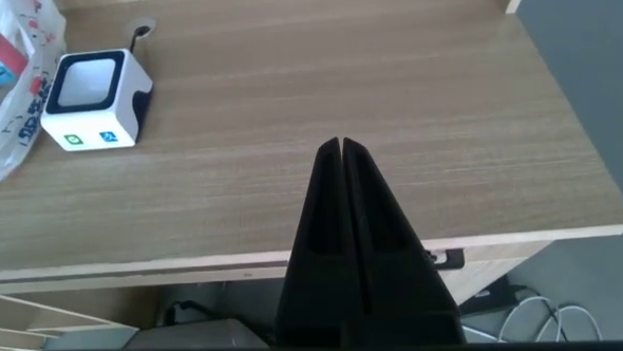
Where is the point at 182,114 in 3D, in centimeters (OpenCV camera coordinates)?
(-17.9, -8.4, 47.5)

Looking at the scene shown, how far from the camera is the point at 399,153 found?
16.58 inches

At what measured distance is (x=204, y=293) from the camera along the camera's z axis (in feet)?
3.346

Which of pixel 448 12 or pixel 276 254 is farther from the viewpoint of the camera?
pixel 448 12

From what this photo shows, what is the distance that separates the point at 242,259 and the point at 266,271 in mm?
96

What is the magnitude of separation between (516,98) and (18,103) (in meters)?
0.647

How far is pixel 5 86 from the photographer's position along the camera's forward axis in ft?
1.501

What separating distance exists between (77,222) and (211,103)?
0.727ft

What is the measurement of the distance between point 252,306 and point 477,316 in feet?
2.147

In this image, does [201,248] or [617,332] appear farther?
[617,332]

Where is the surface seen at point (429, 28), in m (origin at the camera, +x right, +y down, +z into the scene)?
(0.188, -0.235, 0.545)

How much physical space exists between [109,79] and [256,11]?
0.291 meters

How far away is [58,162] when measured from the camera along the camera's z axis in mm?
442

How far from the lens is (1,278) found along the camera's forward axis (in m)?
0.383

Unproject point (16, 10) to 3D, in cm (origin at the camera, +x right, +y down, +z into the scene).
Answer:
(-40.6, -22.7, 46.5)

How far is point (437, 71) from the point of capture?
0.494 metres

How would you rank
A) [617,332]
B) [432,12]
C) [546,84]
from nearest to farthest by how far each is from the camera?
[546,84], [432,12], [617,332]

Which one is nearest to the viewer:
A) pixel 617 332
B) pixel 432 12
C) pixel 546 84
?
pixel 546 84

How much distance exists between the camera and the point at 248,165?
42.3 centimetres

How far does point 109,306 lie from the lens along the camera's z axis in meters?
0.880

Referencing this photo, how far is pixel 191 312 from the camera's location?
3.263ft

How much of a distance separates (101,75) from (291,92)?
0.802 ft

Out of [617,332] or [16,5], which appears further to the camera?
[617,332]
